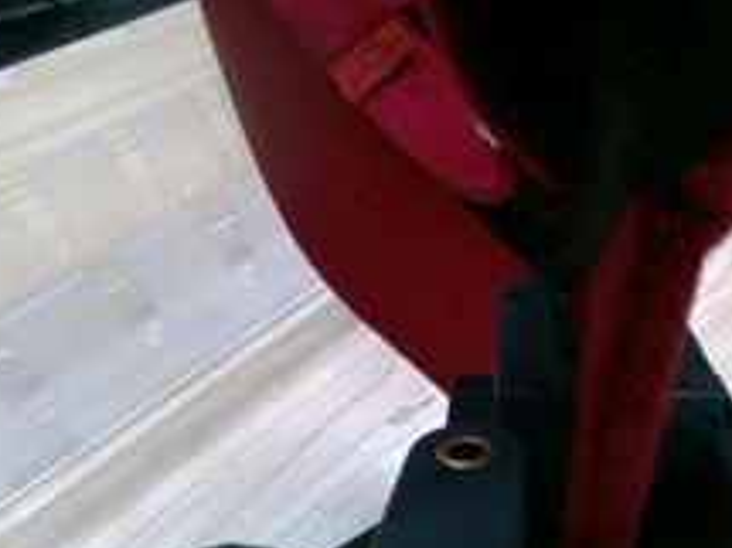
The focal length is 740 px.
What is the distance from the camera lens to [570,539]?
77 millimetres

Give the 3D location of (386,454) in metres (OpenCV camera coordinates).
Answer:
(0.010, 0.084, 0.348)

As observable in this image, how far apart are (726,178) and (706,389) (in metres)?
0.029

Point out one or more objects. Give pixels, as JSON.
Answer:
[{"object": "clear plastic ridged tray", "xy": [39, 345]}]

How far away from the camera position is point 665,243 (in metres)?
0.060

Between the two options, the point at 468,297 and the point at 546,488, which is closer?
the point at 546,488

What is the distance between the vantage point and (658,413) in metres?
0.067

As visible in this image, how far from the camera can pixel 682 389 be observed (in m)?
0.077

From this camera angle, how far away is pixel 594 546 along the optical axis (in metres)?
0.074

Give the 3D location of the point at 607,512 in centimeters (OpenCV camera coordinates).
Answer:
(2.5, 2.4, 7.2)

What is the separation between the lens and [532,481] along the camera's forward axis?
0.265 ft

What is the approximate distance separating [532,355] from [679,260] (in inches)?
1.22

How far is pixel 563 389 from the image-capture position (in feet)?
0.261

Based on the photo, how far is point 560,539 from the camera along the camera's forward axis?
0.080m

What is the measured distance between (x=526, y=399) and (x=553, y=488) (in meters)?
0.011

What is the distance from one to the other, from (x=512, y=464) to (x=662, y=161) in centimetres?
3.2
